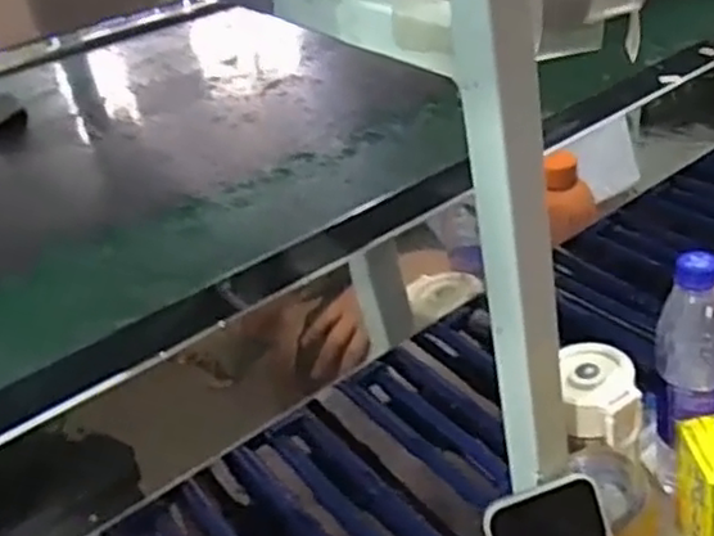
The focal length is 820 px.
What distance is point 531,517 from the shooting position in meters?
0.549

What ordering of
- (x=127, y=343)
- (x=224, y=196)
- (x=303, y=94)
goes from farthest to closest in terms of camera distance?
1. (x=303, y=94)
2. (x=224, y=196)
3. (x=127, y=343)

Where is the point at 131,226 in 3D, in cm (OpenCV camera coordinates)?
(-15.9, -3.2, 62.9)

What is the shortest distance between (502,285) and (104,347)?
0.228m

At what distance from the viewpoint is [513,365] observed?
514 millimetres

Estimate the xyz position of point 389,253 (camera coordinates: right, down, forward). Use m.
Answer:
(0.028, -0.012, 0.634)

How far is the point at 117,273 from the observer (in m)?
0.594

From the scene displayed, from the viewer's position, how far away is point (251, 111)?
2.565 ft

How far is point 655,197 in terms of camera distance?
45.90 inches

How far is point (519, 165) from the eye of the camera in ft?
1.408

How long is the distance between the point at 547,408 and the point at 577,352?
78mm

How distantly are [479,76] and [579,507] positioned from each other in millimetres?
309

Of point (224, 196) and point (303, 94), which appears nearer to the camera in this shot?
point (224, 196)

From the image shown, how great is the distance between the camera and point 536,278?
18.54 inches

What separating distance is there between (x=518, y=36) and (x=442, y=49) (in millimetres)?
42

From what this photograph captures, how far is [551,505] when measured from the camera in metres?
0.550

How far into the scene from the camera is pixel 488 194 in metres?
0.445

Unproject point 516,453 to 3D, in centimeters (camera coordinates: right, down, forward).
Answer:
(11.0, 12.4, 55.3)

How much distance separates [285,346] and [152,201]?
42.7cm

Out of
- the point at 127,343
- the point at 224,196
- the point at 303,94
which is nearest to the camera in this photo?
the point at 127,343

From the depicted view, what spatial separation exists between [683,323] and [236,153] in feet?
1.257

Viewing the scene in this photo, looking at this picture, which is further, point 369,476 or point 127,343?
point 369,476

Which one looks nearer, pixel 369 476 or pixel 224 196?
pixel 224 196
